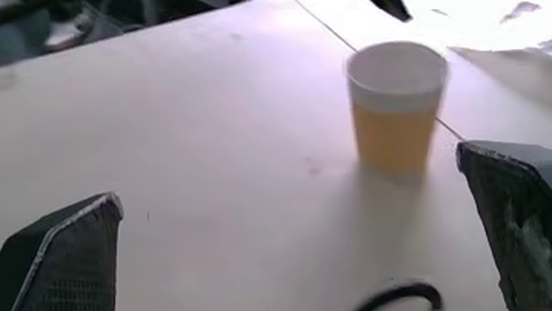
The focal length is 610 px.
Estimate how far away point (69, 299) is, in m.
0.078
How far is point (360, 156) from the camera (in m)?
0.485
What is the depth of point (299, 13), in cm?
73.8
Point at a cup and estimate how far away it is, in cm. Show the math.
Pixel: (397, 79)
Edges: (397, 42), (397, 176)
Apparent size = 176 - 42 = 134 px
Actual size ≈ 10.2 cm
Distance = focal length × actual size / apparent size = 610 × 10.2 / 134 = 46.4 cm
